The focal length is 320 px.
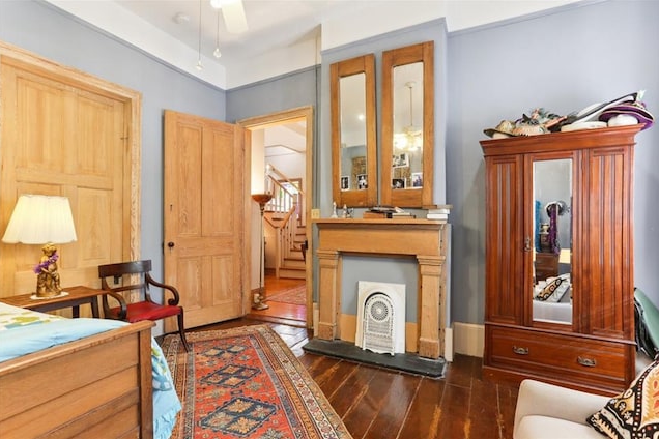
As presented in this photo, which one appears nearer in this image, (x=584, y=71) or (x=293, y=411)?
(x=293, y=411)

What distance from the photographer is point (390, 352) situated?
2.76m

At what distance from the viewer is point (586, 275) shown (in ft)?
7.11

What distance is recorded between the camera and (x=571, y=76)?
255 centimetres

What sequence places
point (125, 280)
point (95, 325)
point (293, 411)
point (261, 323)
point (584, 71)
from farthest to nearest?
point (261, 323) > point (125, 280) > point (584, 71) > point (293, 411) > point (95, 325)

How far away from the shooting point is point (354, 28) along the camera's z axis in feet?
10.2

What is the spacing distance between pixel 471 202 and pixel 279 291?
375 cm

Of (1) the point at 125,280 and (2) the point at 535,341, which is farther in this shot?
(1) the point at 125,280

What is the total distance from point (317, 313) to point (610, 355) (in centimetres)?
238

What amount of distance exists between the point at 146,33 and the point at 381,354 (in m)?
3.80

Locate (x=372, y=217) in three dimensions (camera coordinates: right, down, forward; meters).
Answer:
(0.39, -0.01, 2.90)

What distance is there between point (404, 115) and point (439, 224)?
1034 mm

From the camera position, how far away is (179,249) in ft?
11.3

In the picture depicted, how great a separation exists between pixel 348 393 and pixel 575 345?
1575mm

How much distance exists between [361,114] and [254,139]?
2091mm

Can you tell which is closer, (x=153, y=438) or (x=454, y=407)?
(x=153, y=438)

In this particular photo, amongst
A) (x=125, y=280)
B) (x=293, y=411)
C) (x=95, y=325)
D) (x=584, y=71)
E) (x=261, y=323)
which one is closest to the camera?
(x=95, y=325)

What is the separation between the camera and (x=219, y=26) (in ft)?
10.8

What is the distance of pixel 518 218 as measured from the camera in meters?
2.34

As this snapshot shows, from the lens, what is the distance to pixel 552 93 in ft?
8.54

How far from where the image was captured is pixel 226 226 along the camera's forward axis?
3832 mm

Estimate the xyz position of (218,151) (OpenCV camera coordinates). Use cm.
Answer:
(-132, -80, 379)

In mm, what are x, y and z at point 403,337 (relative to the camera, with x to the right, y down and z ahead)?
(650, 1032, 2817)
